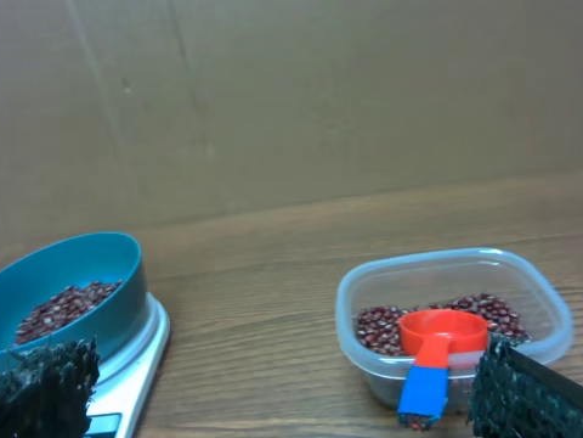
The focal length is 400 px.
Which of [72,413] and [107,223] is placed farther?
[107,223]

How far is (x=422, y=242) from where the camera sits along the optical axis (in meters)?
0.486

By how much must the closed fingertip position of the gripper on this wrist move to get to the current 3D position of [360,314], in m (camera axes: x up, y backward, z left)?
(-0.050, -0.253, -0.061)

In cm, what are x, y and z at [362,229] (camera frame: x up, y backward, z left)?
(-1.4, -53.9, -9.7)

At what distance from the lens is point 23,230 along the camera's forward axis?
0.695 meters

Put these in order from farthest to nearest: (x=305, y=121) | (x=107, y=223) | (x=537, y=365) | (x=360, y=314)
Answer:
(x=107, y=223) > (x=305, y=121) > (x=360, y=314) > (x=537, y=365)

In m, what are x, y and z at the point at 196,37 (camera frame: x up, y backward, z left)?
(0.247, -0.532, 0.130)

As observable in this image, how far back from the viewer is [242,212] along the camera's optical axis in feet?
2.136

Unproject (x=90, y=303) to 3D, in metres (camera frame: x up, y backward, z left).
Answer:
(-0.086, -0.401, 0.206)

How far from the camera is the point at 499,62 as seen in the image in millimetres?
524

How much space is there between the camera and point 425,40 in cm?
51.7

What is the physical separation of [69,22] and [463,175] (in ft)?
1.982

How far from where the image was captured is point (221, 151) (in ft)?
1.992

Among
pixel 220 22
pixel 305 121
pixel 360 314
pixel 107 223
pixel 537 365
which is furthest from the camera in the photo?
pixel 107 223

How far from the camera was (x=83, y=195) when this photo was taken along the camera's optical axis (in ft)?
2.150

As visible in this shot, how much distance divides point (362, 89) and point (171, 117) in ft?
0.926

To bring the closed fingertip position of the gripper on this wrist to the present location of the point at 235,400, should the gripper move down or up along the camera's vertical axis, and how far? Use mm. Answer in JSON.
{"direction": "down", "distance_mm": 122}

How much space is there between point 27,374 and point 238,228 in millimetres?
535

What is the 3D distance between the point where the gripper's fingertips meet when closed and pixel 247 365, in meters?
0.295

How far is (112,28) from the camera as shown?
1.744 feet

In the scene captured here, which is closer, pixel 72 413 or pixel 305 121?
pixel 72 413

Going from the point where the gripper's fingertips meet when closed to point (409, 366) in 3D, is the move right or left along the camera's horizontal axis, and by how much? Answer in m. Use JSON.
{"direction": "right", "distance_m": 0.077}

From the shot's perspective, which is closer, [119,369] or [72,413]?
[72,413]

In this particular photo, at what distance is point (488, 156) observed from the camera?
0.585m

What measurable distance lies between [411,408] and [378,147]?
0.444 metres

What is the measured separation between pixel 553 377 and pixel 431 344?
0.655ft

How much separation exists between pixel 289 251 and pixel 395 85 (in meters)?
0.272
